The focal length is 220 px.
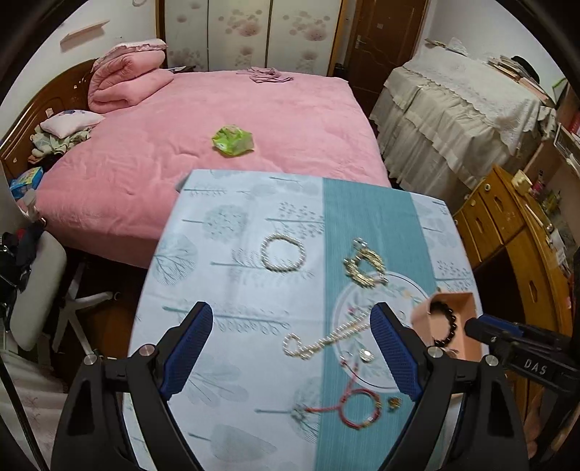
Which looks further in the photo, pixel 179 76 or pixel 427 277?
pixel 179 76

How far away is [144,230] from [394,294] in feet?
2.194

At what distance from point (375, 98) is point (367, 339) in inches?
131.45

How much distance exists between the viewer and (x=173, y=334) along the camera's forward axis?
0.080 metres

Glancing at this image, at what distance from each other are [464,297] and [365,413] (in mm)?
270

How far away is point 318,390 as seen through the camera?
25.6cm

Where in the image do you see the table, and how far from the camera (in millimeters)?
[225,290], 324 millimeters

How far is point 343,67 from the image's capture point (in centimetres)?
211.7

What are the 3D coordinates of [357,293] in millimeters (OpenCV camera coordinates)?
(111, 76, 341)

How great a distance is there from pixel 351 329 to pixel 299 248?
157mm

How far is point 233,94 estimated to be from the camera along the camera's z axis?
3.541 feet

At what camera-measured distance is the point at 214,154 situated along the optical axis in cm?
70.1

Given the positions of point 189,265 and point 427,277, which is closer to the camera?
point 189,265

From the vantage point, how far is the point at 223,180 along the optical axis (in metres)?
0.456

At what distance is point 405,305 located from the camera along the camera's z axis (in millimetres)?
336

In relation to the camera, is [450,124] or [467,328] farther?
[450,124]

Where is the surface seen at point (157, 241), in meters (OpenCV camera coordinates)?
(-0.393, -0.015, 0.586)

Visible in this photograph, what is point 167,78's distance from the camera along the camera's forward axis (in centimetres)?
125.3

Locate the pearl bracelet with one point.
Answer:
(283, 252)
